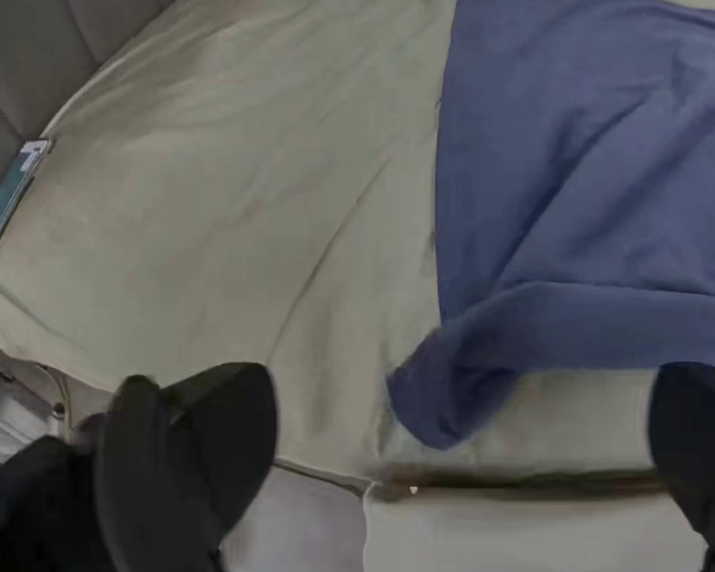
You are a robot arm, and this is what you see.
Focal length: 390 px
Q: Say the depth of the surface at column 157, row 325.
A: about 8.8 inches
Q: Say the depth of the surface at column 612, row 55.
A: about 9.8 inches
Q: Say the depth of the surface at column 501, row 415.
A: about 6.6 inches
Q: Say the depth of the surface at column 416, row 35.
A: about 12.0 inches
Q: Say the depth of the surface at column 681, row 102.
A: about 8.4 inches
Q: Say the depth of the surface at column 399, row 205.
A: about 8.8 inches
